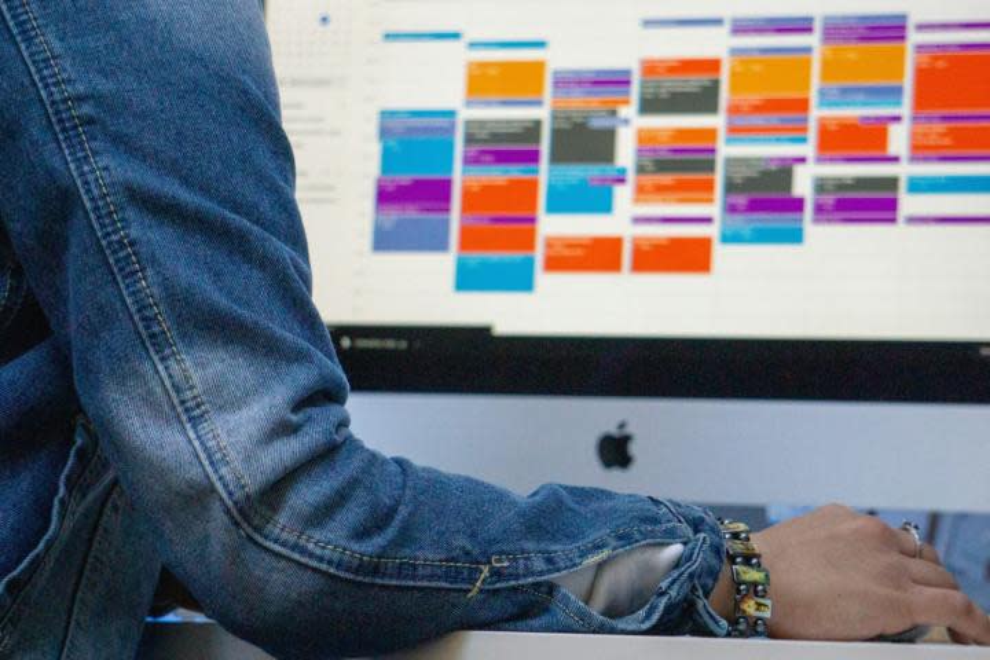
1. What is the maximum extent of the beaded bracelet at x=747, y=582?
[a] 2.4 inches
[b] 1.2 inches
[a]
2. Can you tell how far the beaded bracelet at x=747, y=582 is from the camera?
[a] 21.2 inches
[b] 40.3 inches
[b]
